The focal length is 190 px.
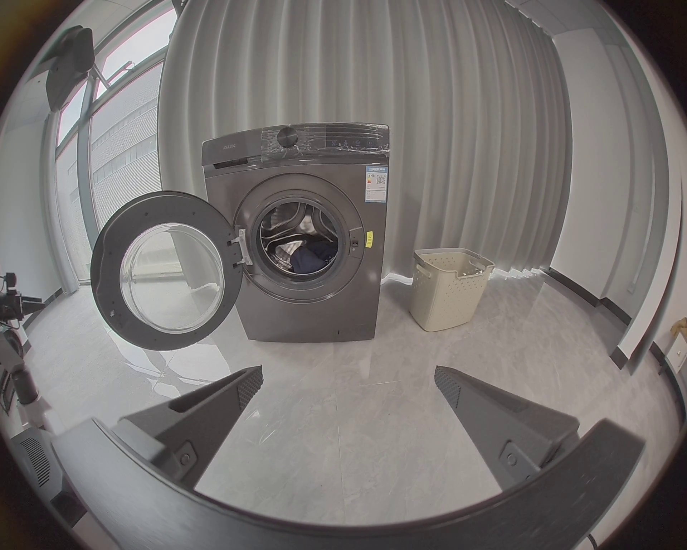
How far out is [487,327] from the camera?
84.4 centimetres

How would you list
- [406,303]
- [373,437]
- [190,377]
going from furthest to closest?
[406,303] > [190,377] > [373,437]

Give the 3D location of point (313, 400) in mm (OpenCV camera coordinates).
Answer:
(-105, 440, 564)

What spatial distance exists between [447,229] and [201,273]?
1800mm

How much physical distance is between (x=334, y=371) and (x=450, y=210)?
118.2 cm

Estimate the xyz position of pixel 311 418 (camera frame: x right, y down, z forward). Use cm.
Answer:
(-10.7, 47.0, 50.6)

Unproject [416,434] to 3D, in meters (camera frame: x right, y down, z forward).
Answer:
(0.225, 0.500, 0.442)

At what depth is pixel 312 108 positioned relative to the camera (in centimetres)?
77.4

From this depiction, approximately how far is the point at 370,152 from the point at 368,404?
79.6 cm

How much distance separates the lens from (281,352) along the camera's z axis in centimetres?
75.7

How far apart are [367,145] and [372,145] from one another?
0.015 m

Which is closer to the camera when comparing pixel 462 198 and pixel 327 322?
pixel 327 322

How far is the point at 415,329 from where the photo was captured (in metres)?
0.879

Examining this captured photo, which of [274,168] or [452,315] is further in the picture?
[452,315]

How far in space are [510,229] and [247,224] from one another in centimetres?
182.5

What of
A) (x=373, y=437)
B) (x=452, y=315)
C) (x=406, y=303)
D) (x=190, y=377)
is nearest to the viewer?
(x=373, y=437)

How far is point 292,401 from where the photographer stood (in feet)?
1.821

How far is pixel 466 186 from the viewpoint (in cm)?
105.5

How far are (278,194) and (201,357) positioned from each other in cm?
78.9

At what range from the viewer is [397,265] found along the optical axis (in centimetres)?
132.4

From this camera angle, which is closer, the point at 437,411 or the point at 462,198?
the point at 437,411

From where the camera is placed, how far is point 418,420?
48.3cm

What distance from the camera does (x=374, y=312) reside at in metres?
0.740
